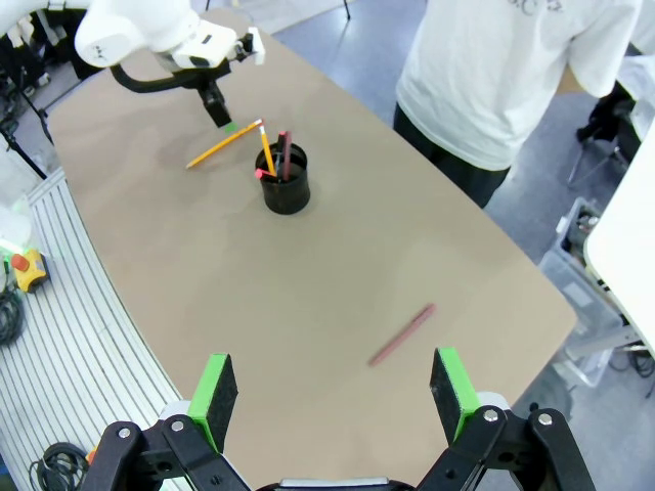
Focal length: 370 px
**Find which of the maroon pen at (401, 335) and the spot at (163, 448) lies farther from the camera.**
The maroon pen at (401, 335) is further away.

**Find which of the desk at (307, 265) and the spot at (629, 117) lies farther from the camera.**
The spot at (629, 117) is further away.

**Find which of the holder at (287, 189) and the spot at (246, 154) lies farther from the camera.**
The spot at (246, 154) is further away.

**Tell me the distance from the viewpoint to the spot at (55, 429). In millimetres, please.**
Around 611 mm.

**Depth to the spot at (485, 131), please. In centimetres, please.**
It's 71.9 cm away.

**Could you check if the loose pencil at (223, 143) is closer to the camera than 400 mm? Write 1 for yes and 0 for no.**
0

